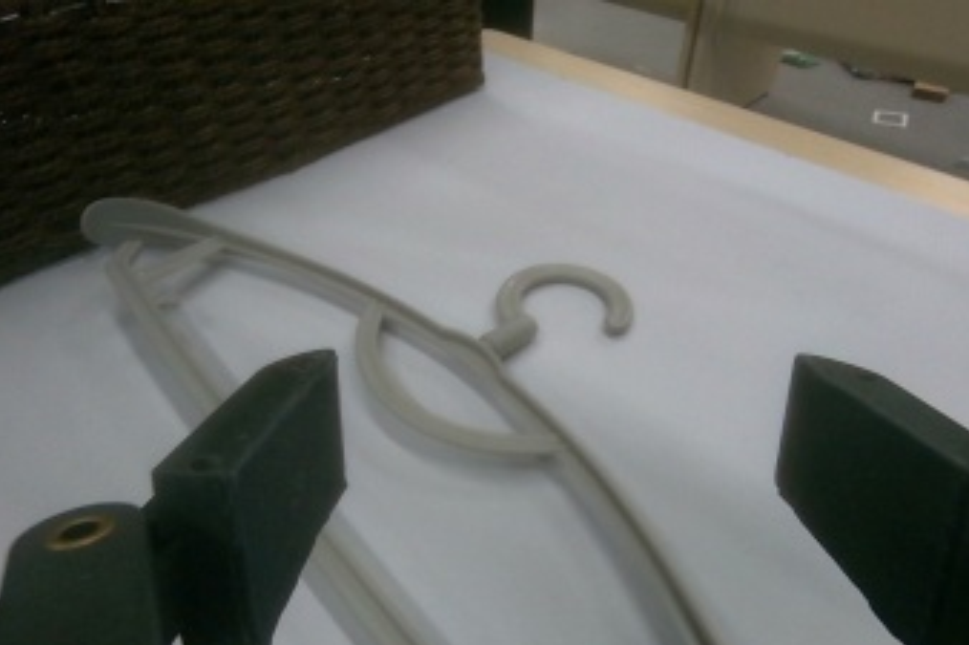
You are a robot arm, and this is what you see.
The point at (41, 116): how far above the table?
Its height is 0.072 m.
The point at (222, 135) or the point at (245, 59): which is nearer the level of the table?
The point at (222, 135) is lower.
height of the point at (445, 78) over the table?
Its height is 0.020 m.
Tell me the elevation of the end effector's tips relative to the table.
The tips are 0.114 m up.
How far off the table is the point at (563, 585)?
It's 0.000 m up.
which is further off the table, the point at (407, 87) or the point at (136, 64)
It's the point at (136, 64).
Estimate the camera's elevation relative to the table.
The camera is at 0.196 m.
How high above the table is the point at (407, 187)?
Its height is 0.000 m.
